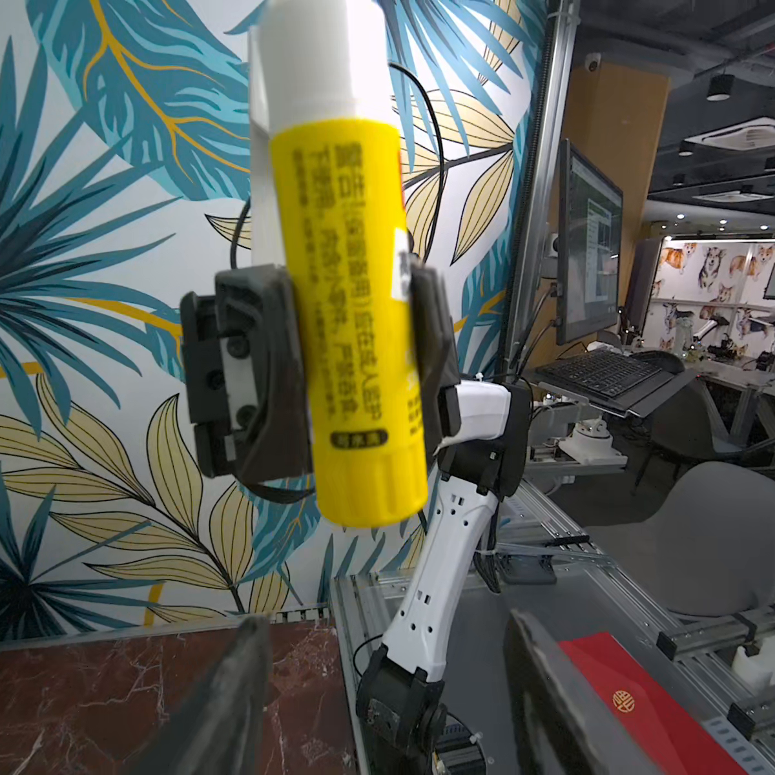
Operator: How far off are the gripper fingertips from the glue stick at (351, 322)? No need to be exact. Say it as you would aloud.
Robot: Six centimetres
